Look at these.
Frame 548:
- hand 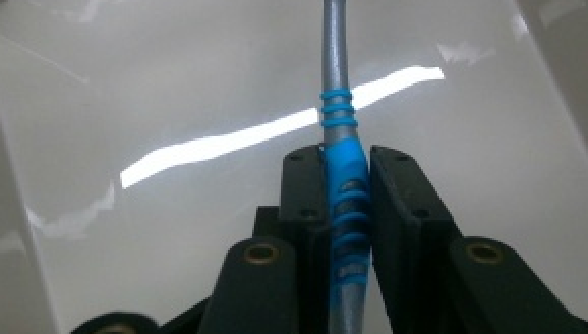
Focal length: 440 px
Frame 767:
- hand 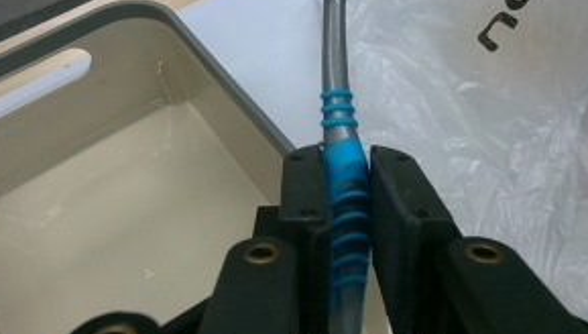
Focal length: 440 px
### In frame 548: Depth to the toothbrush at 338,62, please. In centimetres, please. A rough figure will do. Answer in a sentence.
It's about 9 cm away.

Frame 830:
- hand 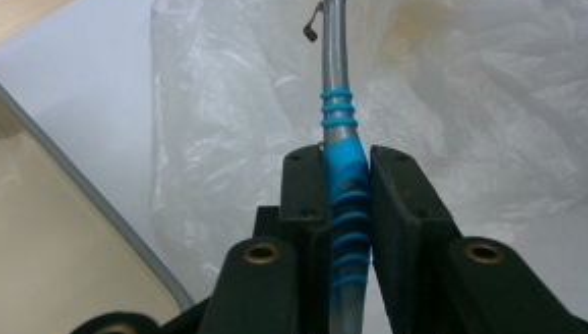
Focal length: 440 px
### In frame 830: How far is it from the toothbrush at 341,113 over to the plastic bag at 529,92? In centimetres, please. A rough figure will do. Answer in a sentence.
They're about 28 cm apart.

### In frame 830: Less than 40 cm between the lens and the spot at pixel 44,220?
Yes.

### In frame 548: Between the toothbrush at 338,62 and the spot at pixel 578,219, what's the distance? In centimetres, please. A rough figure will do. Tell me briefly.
~10 cm

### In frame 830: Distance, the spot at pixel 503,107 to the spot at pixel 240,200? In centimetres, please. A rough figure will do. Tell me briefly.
Just about 20 cm.

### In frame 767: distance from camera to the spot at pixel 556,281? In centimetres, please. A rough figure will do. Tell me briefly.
Roughly 26 cm from the viewpoint.

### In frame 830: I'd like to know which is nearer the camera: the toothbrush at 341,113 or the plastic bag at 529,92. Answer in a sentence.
Pretty sure it's the toothbrush.

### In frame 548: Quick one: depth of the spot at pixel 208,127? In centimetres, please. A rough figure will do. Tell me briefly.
Close to 14 cm.

